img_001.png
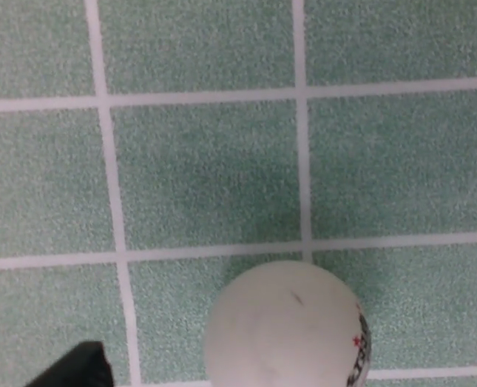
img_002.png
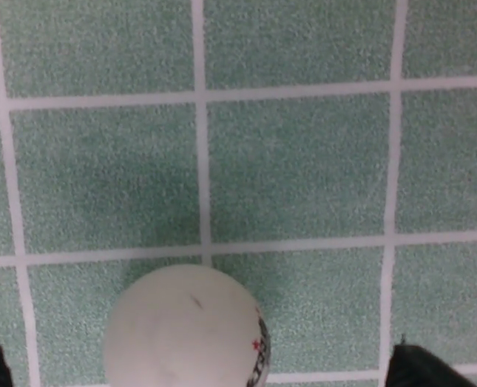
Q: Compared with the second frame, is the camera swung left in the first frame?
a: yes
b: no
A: a
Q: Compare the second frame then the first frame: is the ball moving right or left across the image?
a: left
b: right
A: b
